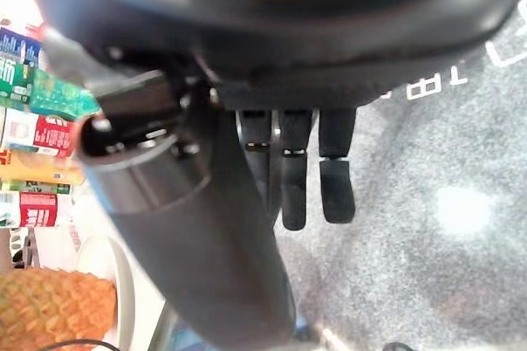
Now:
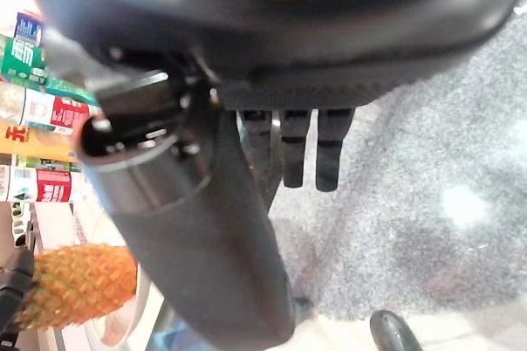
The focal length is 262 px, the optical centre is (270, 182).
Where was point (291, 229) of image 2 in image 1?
[294, 248]
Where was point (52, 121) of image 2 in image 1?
[35, 142]
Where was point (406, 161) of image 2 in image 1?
[417, 177]
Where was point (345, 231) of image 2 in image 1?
[352, 253]
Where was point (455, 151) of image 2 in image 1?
[471, 168]
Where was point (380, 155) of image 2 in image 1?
[389, 171]
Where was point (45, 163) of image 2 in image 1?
[31, 185]
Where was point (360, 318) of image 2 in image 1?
[371, 350]
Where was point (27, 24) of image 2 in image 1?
[10, 39]
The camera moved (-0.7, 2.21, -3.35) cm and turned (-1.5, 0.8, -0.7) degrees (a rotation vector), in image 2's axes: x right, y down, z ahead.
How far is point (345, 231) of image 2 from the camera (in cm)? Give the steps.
In image 1: (352, 253)
Lens distortion: small
Without the rotation = (352, 253) rotated by (1.5, -0.8, 0.7) degrees = (347, 246)
Disparity in y = 246 − 231 = 15 px
Pixels from centre = 246 − 182 = 64 px
Depth = (focal length × move down − pixels from centre × move ahead) / disparity = (262 × 2.21 − 64 × (-3.35)) / 15 = (579.02 − (-214.4)) / 15 = 793.42 / 15 = 52.9 cm
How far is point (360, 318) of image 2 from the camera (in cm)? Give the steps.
In image 1: (371, 350)
Lens distortion: small
Without the rotation = (371, 350) rotated by (1.5, -0.8, 0.7) degrees = (363, 341)
Disparity in y = 341 − 318 = 23 px
Pixels from centre = 341 − 182 = 159 px
Depth = (focal length × move down − pixels from centre × move ahead) / disparity = (262 × 2.21 − 159 × (-3.35)) / 23 = (579.02 − (-532.65)) / 23 = 1111.67 / 23 = 48.3 cm
